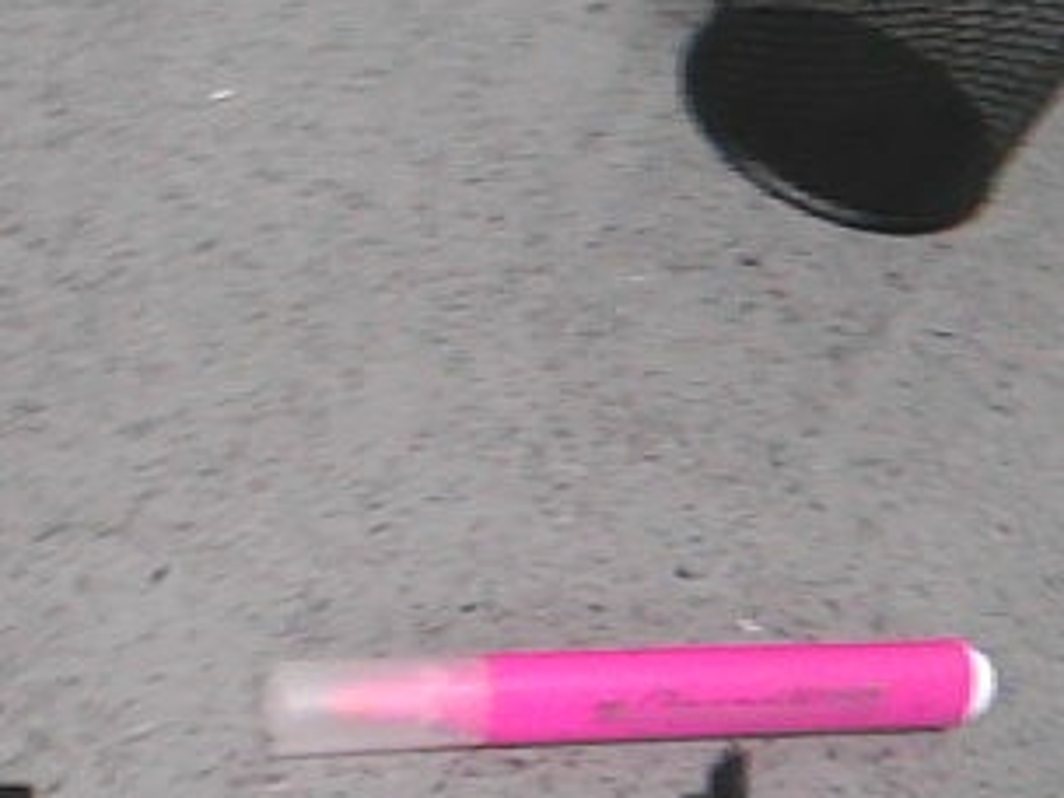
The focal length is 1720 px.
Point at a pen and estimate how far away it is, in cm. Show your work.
Position in the image: (757, 684)
Edges: (263, 709), (991, 679)
Size in pixels = √((991 - 263)² + (709 - 679)²) = 729 px
Physical size ≈ 13.0 cm
Depth = focal length · physical size / size in pixels = 1720 · 13.0 / 729 = 30.7 cm
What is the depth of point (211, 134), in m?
0.369
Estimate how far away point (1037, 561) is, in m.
0.345
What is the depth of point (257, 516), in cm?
30.7
